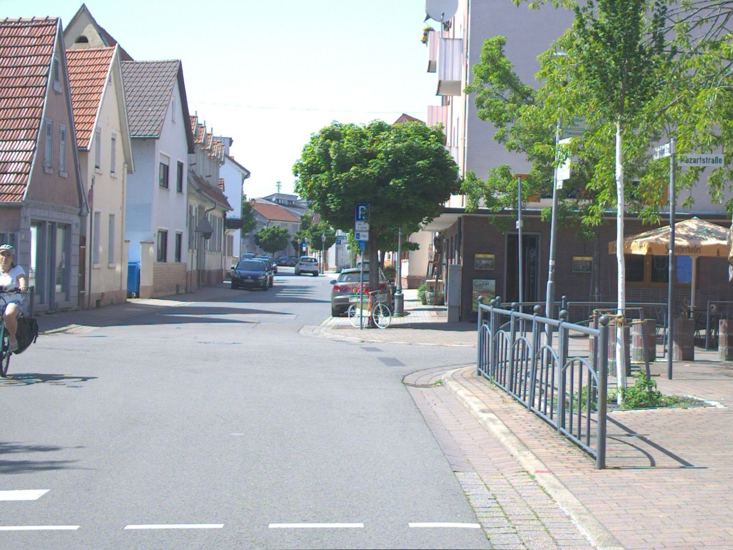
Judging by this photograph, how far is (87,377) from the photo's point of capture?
2031cm

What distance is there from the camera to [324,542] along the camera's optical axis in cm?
806

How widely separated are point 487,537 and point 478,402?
8335 millimetres

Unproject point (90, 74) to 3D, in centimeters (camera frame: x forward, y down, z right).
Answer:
(4733, -598, -831)

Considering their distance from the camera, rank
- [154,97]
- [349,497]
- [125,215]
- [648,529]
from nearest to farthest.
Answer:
[648,529] < [349,497] < [125,215] < [154,97]

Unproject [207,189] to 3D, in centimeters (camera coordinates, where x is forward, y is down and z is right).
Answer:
(6644, -361, -671)

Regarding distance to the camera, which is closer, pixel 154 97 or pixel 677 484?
pixel 677 484

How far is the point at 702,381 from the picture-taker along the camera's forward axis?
61.8 ft

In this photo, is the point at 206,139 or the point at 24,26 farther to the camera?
the point at 206,139

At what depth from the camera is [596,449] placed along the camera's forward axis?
11.7 meters

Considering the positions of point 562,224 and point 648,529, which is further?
point 562,224

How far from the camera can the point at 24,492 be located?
1015 centimetres

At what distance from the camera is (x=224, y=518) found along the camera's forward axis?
8818 millimetres

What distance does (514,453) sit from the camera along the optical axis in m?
12.3

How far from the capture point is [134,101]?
49304 mm

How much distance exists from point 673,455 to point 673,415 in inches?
117

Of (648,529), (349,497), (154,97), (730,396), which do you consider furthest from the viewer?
(154,97)

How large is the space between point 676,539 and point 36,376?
45.3 ft

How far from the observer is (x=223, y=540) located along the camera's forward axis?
810 cm

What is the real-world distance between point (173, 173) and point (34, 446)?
4571 centimetres

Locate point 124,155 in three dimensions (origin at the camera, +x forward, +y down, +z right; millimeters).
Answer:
(48314, -3648, -7424)

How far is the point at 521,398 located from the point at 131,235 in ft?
114

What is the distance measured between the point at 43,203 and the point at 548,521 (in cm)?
3082
